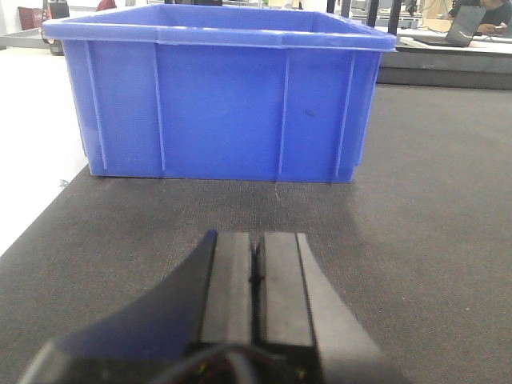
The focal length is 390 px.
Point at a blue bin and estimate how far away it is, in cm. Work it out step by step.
Position in the image: (219, 96)
Edge pixels: (72, 88), (372, 97)
Apparent span = sqrt((372 - 72)^2 + (97 - 88)^2) = 300 px
True span: about 31.8 cm
Depth = focal length * true span / apparent span = 390 * 31.8 / 300 = 41.3 cm
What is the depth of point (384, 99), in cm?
86.4
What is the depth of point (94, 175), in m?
0.47
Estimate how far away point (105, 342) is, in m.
0.06
